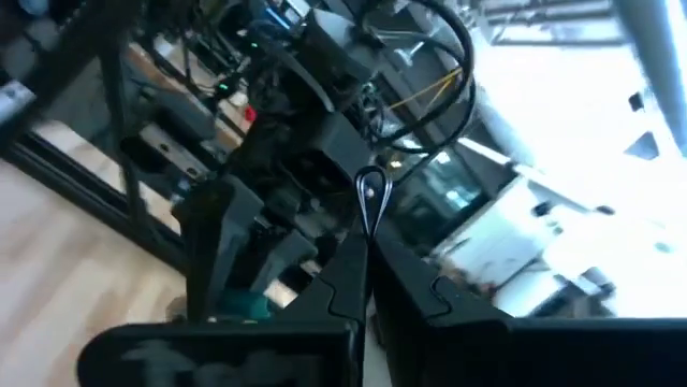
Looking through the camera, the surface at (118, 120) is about 0.5 m away.
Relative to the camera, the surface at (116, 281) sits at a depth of 0.5 m.
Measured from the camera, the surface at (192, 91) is 1.5 m away.
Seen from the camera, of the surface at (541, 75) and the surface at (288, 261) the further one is the surface at (541, 75).
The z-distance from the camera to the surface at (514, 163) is 4.5 m.
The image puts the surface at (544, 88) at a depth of 4.0 m.
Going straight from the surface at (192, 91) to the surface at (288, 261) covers 1.5 m.
